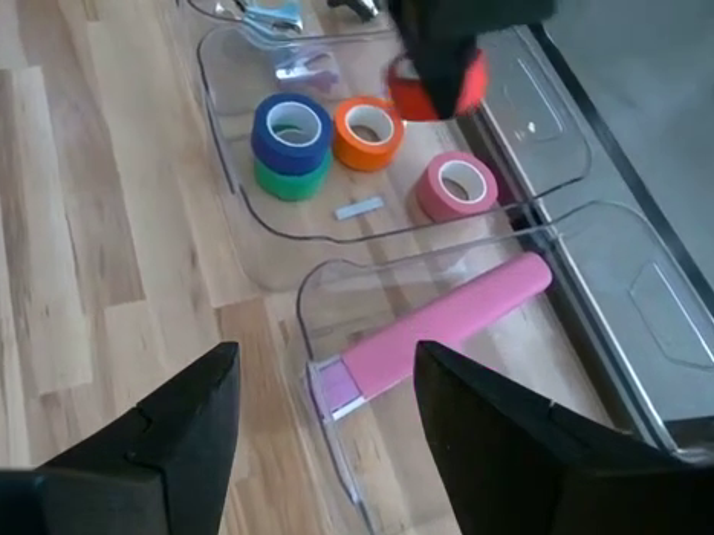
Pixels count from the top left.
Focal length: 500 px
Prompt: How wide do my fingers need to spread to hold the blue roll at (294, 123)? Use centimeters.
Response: approx. 5.9 centimeters

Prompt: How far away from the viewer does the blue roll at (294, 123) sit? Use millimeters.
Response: approx. 392 millimeters

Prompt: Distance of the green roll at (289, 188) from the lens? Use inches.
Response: approx. 15.6 inches

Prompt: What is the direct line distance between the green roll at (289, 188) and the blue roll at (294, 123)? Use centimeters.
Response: approx. 5.1 centimeters

